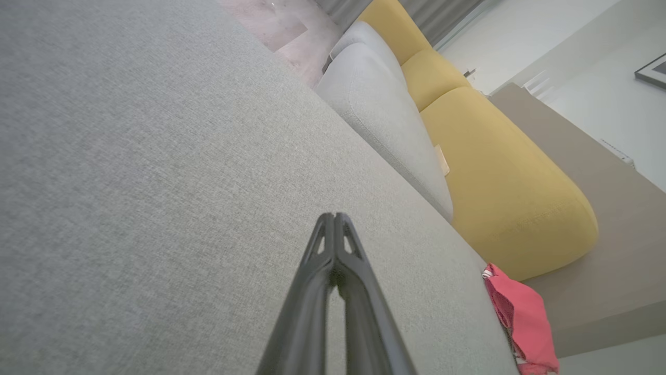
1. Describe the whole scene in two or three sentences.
The view is tilted and looks across a light grey upholstered surface, with the gripper's dark fingers reaching in from the bottom. Beyond it are a grey seat and rounded yellow backrests, with a red fabric item lying near the right side. Pale walls, part of a framed picture and a grey curtain are visible in the background.
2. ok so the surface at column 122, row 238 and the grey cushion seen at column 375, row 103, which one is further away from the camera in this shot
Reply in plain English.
Depth comparison of the surface at column 122, row 238 and the grey cushion seen at column 375, row 103: the farther is the grey cushion seen at column 375, row 103.
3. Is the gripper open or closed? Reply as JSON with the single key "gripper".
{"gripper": "closed"}
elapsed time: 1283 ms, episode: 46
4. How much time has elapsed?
The elapsed time is 1283 ms.
